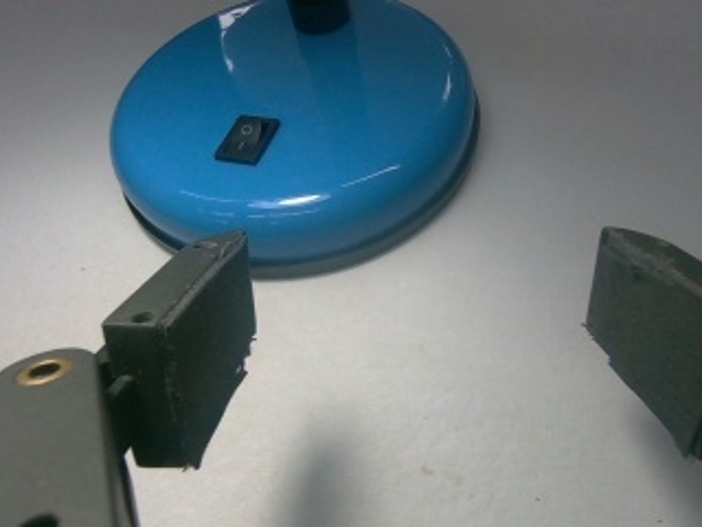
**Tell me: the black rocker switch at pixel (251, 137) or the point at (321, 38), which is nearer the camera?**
black rocker switch at pixel (251, 137)

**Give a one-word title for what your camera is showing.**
Workspace

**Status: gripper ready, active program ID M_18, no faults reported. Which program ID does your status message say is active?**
Program M_18

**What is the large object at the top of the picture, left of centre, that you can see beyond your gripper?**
It is a glossy, round blue base, like that of a desk lamp, with a dark post rising from it.

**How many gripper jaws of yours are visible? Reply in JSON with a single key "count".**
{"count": 2}

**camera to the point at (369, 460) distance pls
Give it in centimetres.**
12.4

